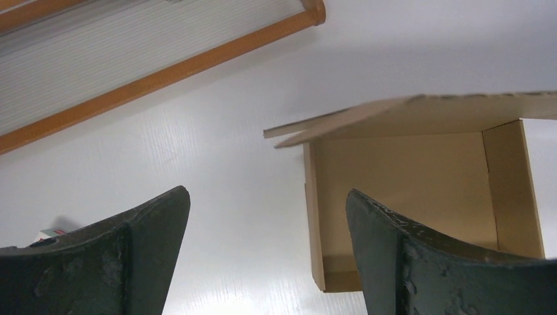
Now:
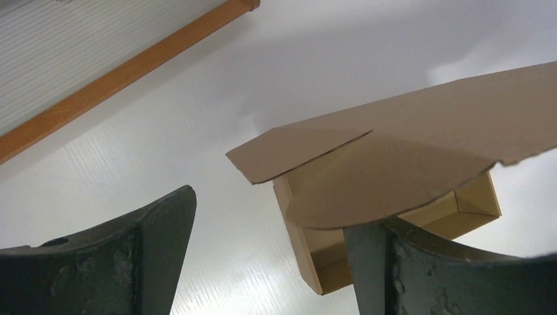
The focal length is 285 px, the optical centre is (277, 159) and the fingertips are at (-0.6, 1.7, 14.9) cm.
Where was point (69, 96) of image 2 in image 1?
[156, 72]
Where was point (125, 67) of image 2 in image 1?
[203, 56]
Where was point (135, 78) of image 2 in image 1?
[208, 66]
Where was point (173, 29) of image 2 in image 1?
[248, 32]
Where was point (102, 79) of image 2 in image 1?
[184, 62]
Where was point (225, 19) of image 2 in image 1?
[293, 28]
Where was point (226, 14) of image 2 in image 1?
[293, 25]
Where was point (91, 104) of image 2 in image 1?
[170, 81]
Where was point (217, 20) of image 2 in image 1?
[285, 28]
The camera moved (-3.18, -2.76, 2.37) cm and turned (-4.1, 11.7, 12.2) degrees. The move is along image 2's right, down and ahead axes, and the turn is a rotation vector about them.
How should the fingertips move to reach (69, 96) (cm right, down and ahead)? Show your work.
Match in image 1: (156, 72)
Lens distortion: small
Without the rotation = (156, 72) rotated by (4.1, -11.7, -12.2) degrees = (54, 75)
Parallax in y = 75 − 96 = -21 px
Pixels from centre = 75 − 159 = -84 px
Depth = (focal length × move down − pixels from centre × move ahead) ÷ parallax = (285 × (-2.76) − (-84) × 2.37) ÷ (-21) = (-786.6 − (-199.08)) ÷ (-21) = -587.52 ÷ (-21) = 28.0 cm
Right of the camera ≈ -20.8 cm
Down from the camera ≈ -6.2 cm
Offset = (right, down, depth) − fingertips = (-20.8, -6.2, 28.0) − (-0.6, 1.7, 14.9) = (-20.2, -7.9, 13.1) cm
Between the fingers? no
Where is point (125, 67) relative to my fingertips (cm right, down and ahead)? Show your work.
Match in image 1: (203, 56)
Lens distortion: small
Without the rotation = (203, 56) rotated by (4.1, -11.7, -12.2) degrees = (108, 49)
Parallax in y = 49 − 67 = -18 px
Pixels from centre = 49 − 159 = -110 px
Depth = (focal length × move down − pixels from centre × move ahead) ÷ parallax = (285 × (-2.76) − (-110) × 2.37) ÷ (-18) = (-786.6 − (-260.7)) ÷ (-18) = -525.9 ÷ (-18) = 29.2 cm
Right of the camera ≈ -15.8 cm
Down from the camera ≈ -9.6 cm
Offset = (right, down, depth) − fingertips = (-15.8, -9.6, 29.2) − (-0.6, 1.7, 14.9) = (-15.2, -11.3, 14.3) cm
Between the fingers? no
